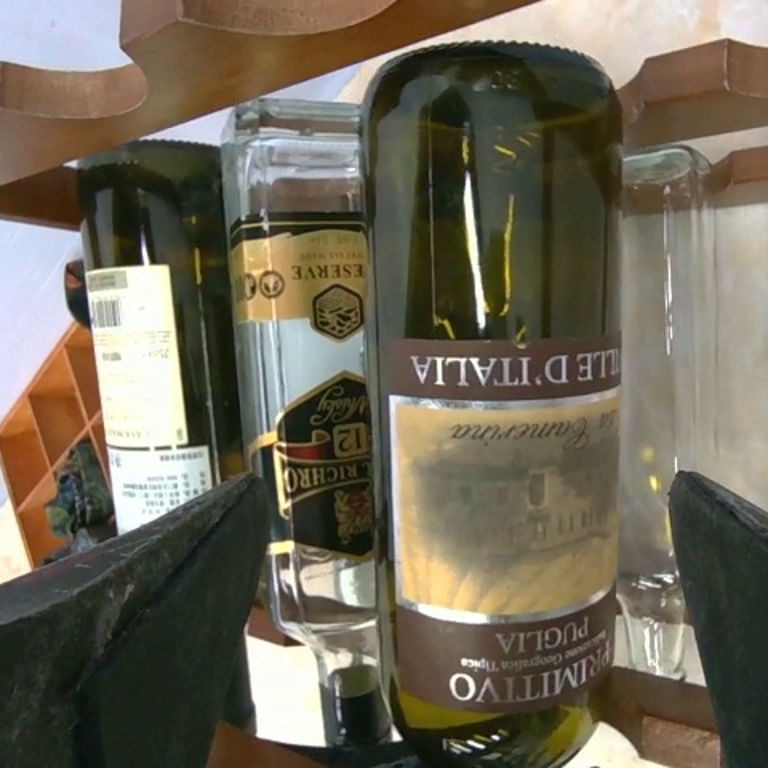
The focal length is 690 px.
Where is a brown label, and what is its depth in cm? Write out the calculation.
Location: (546, 368)
Endpoints: (389, 370), (620, 368)
Apparent span = √((620 - 389)² + (370 - 368)²) = 231 px
Actual span ≈ 6.1 cm
Depth = focal length · actual span / apparent span = 690 · 6.1 / 231 = 18.2 cm
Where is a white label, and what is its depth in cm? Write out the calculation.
Location: (127, 288)
Endpoints: (127, 268), (147, 447)
Apparent span = √((147 - 127)² + (447 - 268)²) = 180 px
Actual span ≈ 7.7 cm
Depth = focal length · actual span / apparent span = 690 · 7.7 / 180 = 29.5 cm
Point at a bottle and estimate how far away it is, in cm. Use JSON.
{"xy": [490, 132], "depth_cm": 16.6}
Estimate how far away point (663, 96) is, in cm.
20.7
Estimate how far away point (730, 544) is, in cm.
11.4
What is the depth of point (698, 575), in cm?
12.9
